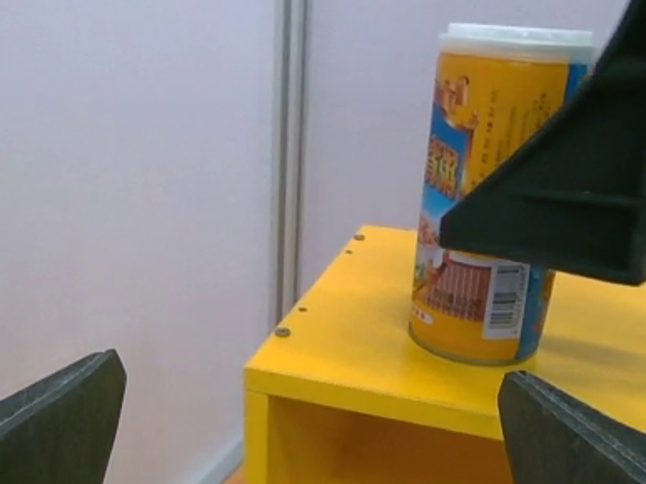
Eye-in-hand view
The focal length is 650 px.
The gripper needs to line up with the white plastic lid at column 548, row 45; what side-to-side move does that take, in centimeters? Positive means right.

+8.8

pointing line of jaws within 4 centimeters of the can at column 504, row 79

No.

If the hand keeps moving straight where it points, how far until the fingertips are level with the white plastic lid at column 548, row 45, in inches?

6.1

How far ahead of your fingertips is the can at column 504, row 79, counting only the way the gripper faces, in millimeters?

149

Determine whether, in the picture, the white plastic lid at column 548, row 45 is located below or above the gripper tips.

Above.

